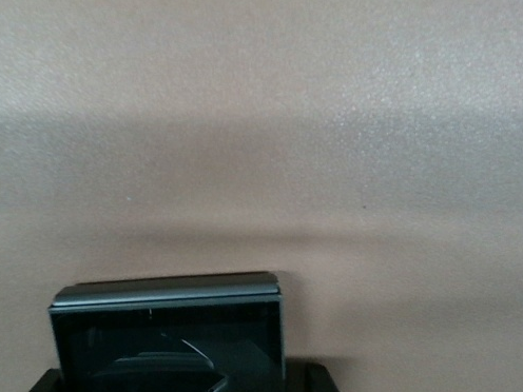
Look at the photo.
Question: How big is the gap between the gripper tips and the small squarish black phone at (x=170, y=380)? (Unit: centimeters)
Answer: 3.9 cm

